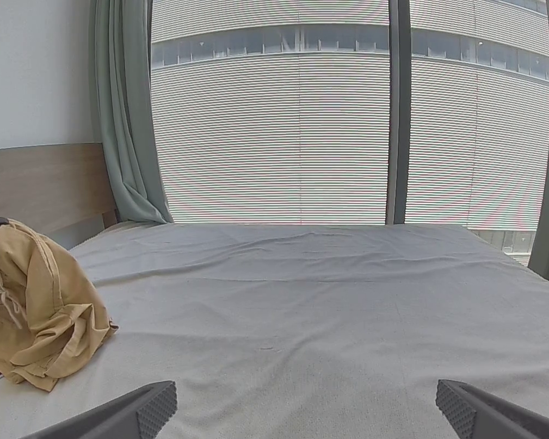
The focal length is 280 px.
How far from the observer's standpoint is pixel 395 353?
0.461 metres

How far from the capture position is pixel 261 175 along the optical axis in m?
1.545

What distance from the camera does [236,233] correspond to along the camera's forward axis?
132.0 centimetres

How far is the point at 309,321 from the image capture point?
1.945ft

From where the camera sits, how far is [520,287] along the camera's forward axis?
639mm

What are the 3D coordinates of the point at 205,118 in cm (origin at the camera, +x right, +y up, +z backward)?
(-37.9, 55.0, -150.3)

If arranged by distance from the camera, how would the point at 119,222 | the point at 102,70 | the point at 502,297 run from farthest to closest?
1. the point at 119,222
2. the point at 102,70
3. the point at 502,297

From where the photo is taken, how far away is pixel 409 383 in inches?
14.94

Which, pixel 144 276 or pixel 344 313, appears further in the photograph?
pixel 144 276

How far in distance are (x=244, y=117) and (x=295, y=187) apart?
0.468m

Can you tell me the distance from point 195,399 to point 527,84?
2007 mm

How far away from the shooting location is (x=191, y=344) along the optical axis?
0.536 m

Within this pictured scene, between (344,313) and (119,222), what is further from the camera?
(119,222)

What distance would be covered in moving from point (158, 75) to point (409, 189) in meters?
1.525

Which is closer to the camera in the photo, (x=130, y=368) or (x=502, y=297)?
(x=130, y=368)

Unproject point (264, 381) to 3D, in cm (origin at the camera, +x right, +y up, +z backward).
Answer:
(-2.2, -26.9, -42.8)

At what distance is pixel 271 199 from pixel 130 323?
1070mm

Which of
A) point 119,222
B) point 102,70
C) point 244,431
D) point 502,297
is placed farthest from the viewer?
point 119,222

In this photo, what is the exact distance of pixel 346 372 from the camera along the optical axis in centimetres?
42.7

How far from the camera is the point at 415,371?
40.3 centimetres

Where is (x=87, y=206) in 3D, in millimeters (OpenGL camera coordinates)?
(-998, 80, -1375)

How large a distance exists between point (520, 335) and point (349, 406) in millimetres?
429

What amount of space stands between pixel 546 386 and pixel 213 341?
0.637m
